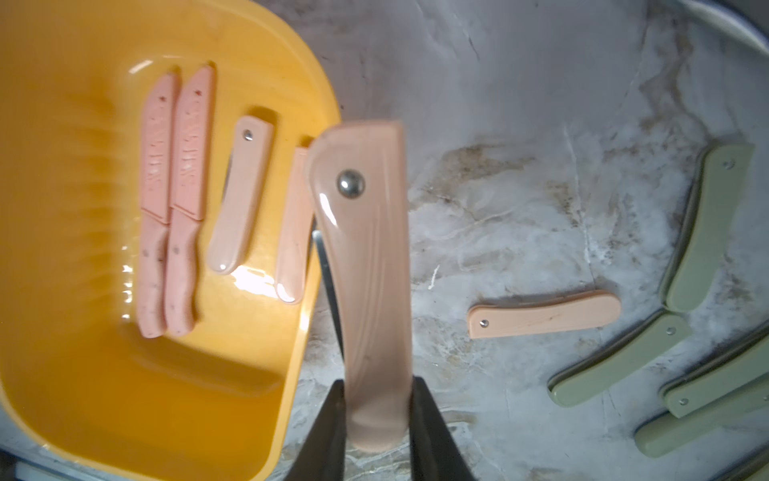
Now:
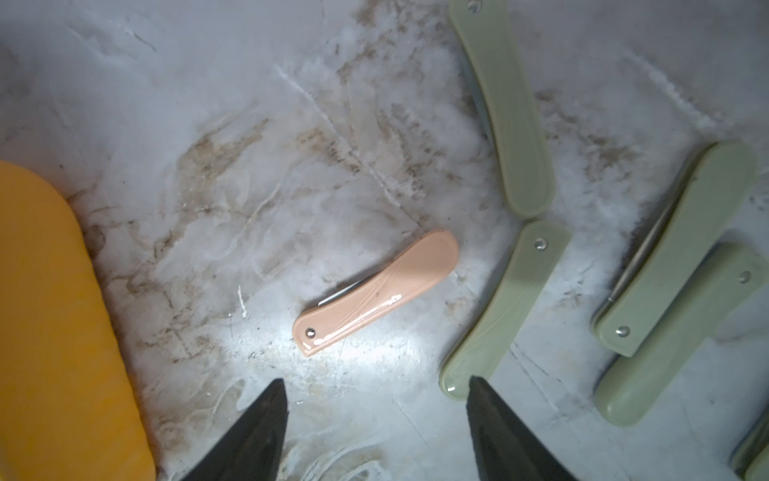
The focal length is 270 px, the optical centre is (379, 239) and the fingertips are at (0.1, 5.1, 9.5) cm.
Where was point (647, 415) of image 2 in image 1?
[665, 455]
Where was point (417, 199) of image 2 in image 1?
[603, 264]
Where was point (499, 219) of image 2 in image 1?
[646, 301]
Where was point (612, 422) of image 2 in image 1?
[645, 452]
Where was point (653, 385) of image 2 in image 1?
[681, 440]
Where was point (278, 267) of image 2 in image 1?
[477, 265]
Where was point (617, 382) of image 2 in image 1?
[661, 430]
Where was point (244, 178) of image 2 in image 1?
[490, 191]
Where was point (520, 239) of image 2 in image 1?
[657, 322]
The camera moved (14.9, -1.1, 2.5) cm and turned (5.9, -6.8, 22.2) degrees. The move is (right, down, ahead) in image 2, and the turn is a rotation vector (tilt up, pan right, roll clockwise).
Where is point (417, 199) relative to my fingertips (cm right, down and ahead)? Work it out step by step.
In image 1: (603, 264)
Lens distortion: small
Corrected for the turn = (603, 264) rotated by (-5.9, 6.8, -22.2) degrees = (659, 192)
Parallax in x = 659 - 417 = 242 px
Pixels from centre = 659 - 379 = 280 px
Depth = (focal length * move right - pixels from centre * move ahead) / parallax = (270 * 14.9 - 280 * 2.5) / 242 = (4023 - 700) / 242 = 3323 / 242 = 13.7 cm
Right of the camera = (x - centre x) * depth / focal length = (417 - 379) * 13.7 / 270 = 1.9 cm
Down from the camera = (y - centre y) * depth / focal length = (199 - 239) * 13.7 / 270 = -2.0 cm
Offset = (right, down, depth) - fingertips = (1.9, -2.0, 13.7) - (0.1, 5.1, 9.5) = (1.8, -7.1, 4.2) cm
Between the fingers? no
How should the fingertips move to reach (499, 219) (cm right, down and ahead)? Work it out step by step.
In image 1: (646, 301)
Lens distortion: small
Corrected for the turn = (646, 301) rotated by (-5.9, 6.8, -22.2) degrees = (731, 211)
Parallax in x = 731 - 499 = 232 px
Pixels from centre = 731 - 379 = 352 px
Depth = (focal length * move right - pixels from centre * move ahead) / parallax = (270 * 14.9 - 352 * 2.5) / 232 = (4023 - 880) / 232 = 3143 / 232 = 13.5 cm
Right of the camera = (x - centre x) * depth / focal length = (499 - 379) * 13.5 / 270 = 6.0 cm
Down from the camera = (y - centre y) * depth / focal length = (219 - 239) * 13.5 / 270 = -1.0 cm
Offset = (right, down, depth) - fingertips = (6.0, -1.0, 13.5) - (0.1, 5.1, 9.5) = (5.9, -6.1, 4.0) cm
Between the fingers? no
